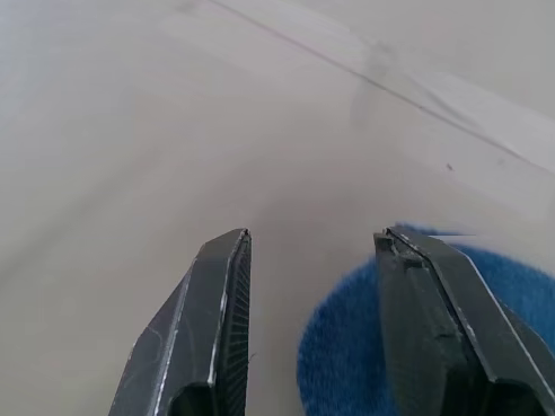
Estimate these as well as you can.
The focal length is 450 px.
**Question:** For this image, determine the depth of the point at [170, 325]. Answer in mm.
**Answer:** 67 mm

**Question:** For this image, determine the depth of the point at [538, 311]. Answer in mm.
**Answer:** 119 mm

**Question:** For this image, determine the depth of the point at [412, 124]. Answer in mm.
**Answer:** 200 mm

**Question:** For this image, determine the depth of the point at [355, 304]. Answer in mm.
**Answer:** 109 mm

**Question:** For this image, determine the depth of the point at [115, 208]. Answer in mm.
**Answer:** 145 mm

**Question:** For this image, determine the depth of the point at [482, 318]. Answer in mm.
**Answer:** 64 mm

